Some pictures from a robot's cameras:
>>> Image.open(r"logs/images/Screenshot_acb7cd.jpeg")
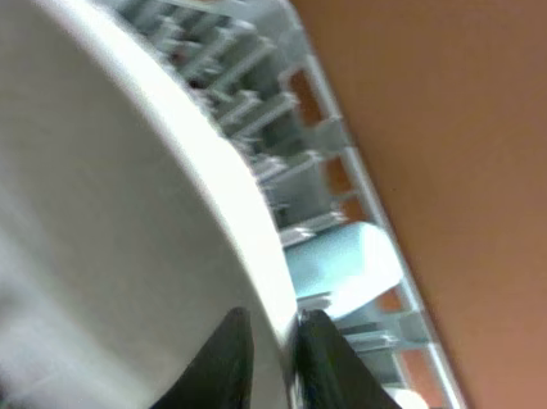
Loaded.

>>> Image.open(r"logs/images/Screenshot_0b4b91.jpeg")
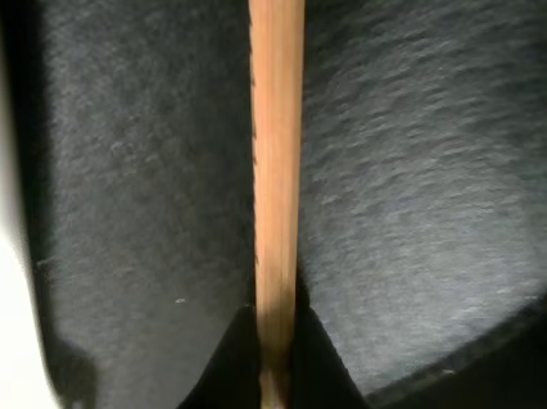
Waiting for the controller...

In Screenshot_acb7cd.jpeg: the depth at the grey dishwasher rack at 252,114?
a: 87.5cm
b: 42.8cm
b
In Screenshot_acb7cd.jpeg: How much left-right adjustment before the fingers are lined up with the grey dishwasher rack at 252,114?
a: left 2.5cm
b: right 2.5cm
a
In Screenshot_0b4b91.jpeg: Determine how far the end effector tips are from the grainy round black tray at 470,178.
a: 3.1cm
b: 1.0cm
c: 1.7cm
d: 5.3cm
d
